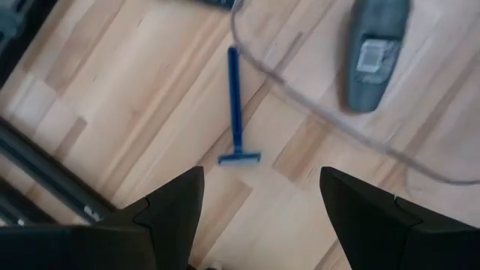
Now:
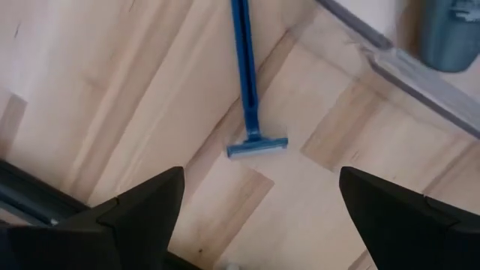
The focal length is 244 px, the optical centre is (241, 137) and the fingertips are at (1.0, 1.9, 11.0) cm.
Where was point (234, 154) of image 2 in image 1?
[223, 160]
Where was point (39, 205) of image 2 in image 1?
[77, 194]
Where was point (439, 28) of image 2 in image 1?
[354, 87]
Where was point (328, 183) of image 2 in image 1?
[292, 193]
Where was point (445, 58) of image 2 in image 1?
[362, 103]
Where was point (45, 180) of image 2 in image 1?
[84, 180]
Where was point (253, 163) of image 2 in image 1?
[237, 172]
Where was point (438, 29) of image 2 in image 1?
[353, 88]
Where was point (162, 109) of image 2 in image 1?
[177, 131]
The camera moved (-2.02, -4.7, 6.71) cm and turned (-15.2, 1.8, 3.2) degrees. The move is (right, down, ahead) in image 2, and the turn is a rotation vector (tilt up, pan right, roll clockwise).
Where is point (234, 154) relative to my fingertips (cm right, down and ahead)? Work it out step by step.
In image 1: (223, 160)
Lens distortion: small
Without the rotation = (223, 160) rotated by (15.2, -1.8, -3.2) degrees = (215, 96)
Parallax in y = 96 - 154 = -58 px
Pixels from centre = 96 - 137 = -41 px
Depth = (focal length * move down - pixels from centre * move ahead) / parallax = (244 * (-4.7) - (-41) * 6.71) / (-58) = (-1146.8 - (-275.11)) / (-58) = -871.69 / (-58) = 15.0 cm
Right of the camera = (x - centre x) * depth / focal length = (234 - 241) * 15.0 / 244 = -0.4 cm
Down from the camera = (y - centre y) * depth / focal length = (154 - 137) * 15.0 / 244 = 1.0 cm
Offset = (right, down, depth) - fingertips = (-0.4, 1.0, 15.0) - (1.0, 1.9, 11.0) = (-1.4, -0.9, 4.0) cm
If I closed now, would that point be between the fingertips? no
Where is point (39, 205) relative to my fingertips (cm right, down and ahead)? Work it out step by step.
In image 1: (77, 194)
Lens distortion: small
Without the rotation = (77, 194) rotated by (15.2, -1.8, -3.2) degrees = (73, 138)
Parallax in y = 138 - 205 = -67 px
Pixels from centre = 138 - 137 = 1 px
Depth = (focal length * move down - pixels from centre * move ahead) / parallax = (244 * (-4.7) - 1 * 6.71) / (-67) = (-1146.8 - 6.71) / (-67) = -1153.51 / (-67) = 17.2 cm
Right of the camera ≈ -14.5 cm
Down from the camera ≈ 4.9 cm
Offset = (right, down, depth) - fingertips = (-14.5, 4.9, 17.2) - (1.0, 1.9, 11.0) = (-15.5, 3.0, 6.2) cm
If I closed now, would that point be between the fingertips? no
